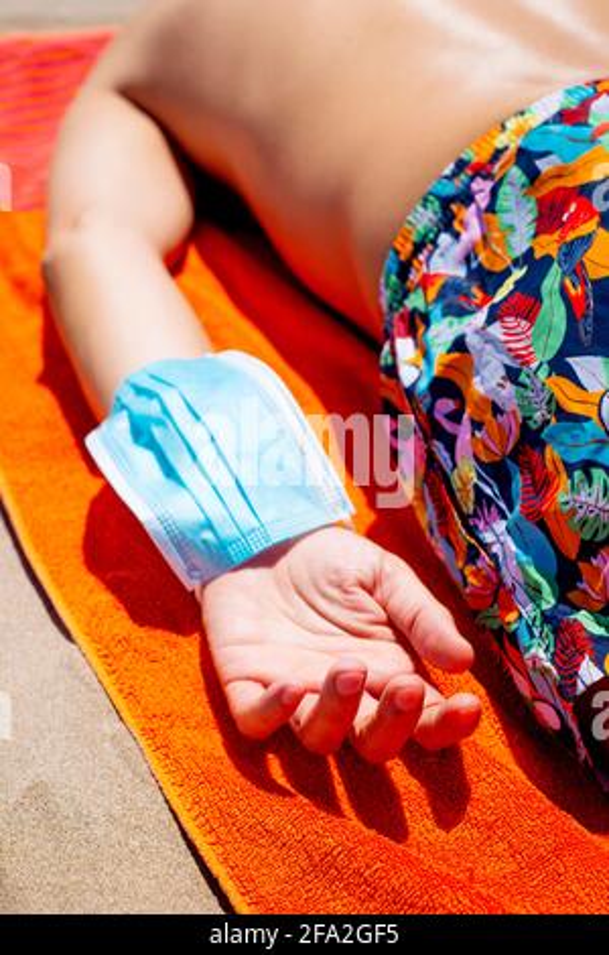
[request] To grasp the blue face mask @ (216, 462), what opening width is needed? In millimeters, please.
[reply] About 99 millimeters.
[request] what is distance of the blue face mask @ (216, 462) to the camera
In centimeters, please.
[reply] Roughly 82.9 centimeters.
